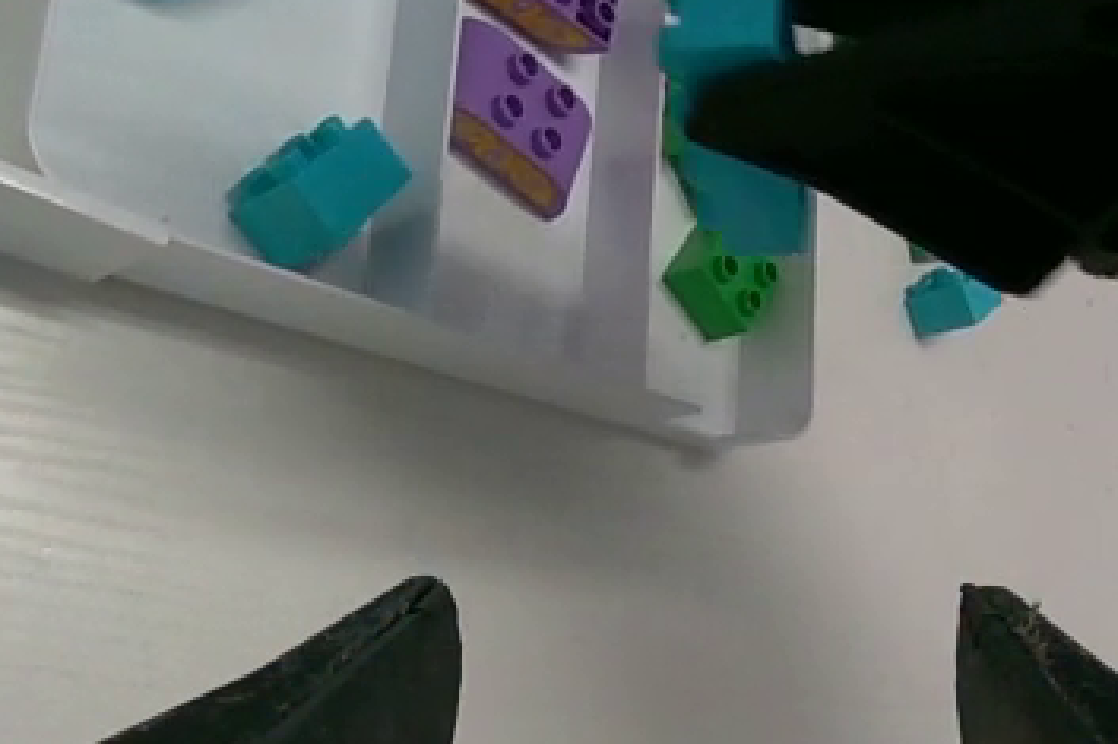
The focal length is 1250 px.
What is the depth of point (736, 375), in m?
0.466
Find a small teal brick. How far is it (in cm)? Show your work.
Location: (315, 191)
Opposite edges: (280, 146), (354, 236)
Span in the image = sqrt((354 - 280)^2 + (236 - 146)^2) = 117 px
True span ≈ 2.8 cm
Distance = focal length * true span / span in the image = 1250 * 2.8 / 117 = 29.9 cm
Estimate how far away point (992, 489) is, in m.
0.610
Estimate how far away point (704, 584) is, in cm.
44.6
